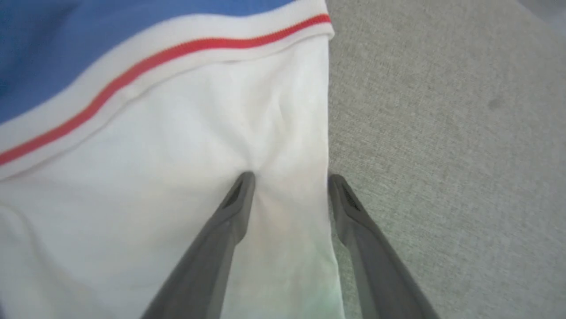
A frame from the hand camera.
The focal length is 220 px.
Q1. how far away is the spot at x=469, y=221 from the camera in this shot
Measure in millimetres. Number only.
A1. 109

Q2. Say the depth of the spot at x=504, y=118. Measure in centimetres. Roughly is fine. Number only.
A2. 12

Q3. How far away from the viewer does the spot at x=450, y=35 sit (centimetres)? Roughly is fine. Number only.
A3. 12

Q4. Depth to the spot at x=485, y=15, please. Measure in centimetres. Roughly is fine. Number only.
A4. 12

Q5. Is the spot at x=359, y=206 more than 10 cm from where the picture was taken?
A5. No

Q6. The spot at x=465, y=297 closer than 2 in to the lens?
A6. No

